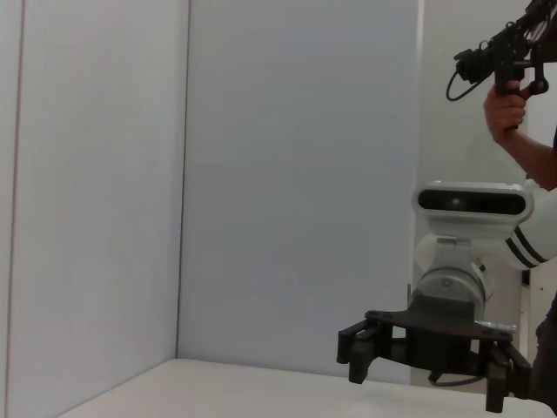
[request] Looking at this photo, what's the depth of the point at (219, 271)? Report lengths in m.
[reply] 0.917 m
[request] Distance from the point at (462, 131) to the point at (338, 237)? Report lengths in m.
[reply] 0.474 m
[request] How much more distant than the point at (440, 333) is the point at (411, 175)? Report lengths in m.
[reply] 0.471 m
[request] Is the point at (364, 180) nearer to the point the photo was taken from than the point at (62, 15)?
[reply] no
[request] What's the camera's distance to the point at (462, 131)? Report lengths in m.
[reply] 1.166 m
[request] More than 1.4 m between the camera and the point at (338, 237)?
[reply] no
